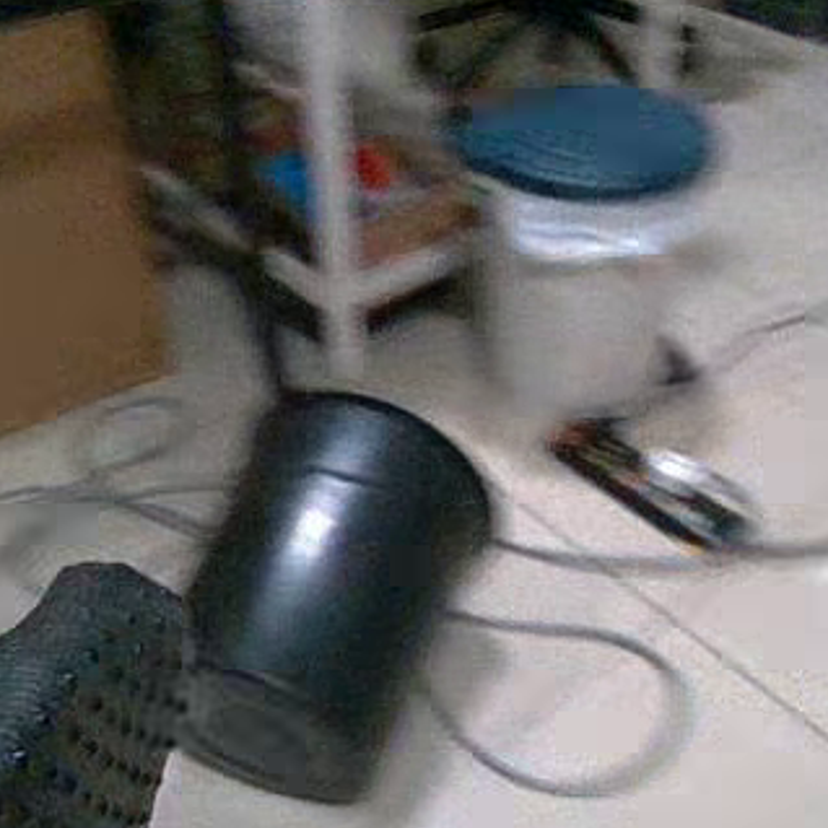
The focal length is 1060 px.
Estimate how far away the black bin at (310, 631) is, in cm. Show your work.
Physical size ≈ 31.2 cm
Edge pixels: (248, 778), (404, 410)
Size in pixels = √((404 − 248)² + (778 − 410)²) = 400 px
Distance from the camera = focal length × physical size / size in pixels = 1060 × 31.2 / 400 = 82.7 cm
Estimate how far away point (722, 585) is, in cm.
101.2
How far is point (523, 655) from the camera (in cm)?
95.4
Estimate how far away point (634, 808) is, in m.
0.84
